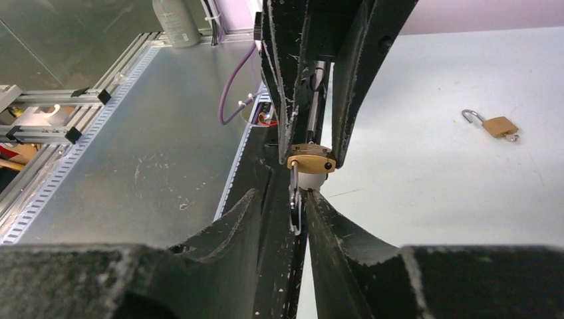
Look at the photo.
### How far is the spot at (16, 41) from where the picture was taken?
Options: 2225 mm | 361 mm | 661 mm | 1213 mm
1213 mm

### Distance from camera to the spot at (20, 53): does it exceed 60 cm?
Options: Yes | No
Yes

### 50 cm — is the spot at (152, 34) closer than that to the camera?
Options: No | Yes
No

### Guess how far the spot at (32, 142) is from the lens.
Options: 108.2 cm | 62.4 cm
62.4 cm

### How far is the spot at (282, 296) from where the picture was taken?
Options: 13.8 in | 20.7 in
13.8 in

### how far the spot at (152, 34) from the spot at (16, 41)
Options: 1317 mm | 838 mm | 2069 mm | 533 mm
838 mm

